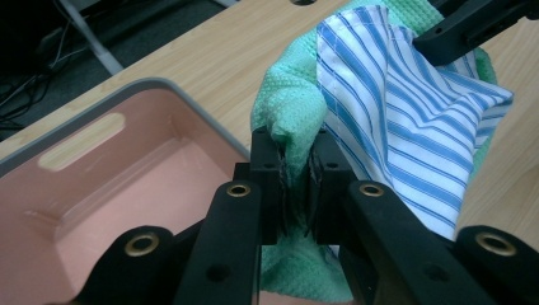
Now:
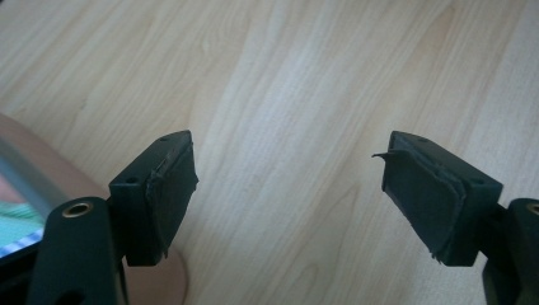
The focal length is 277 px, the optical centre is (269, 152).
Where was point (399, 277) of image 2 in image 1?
out of view
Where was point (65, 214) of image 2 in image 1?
on the gripper
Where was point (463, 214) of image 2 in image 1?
on the gripper
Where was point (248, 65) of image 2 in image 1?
hidden
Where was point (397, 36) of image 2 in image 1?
[496, 174]
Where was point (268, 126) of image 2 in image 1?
hidden
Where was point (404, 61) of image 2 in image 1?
[501, 195]
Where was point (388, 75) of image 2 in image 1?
[488, 200]
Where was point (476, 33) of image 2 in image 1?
out of view
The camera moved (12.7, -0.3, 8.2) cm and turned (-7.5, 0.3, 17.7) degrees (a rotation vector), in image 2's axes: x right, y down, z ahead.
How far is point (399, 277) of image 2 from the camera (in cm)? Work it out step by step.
In image 1: out of view, so can't triangulate
Estimated depth ~ 13.6 cm
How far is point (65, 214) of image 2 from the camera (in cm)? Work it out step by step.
In image 1: it moves with the camera, so can't triangulate
Estimated depth ~ 6.6 cm
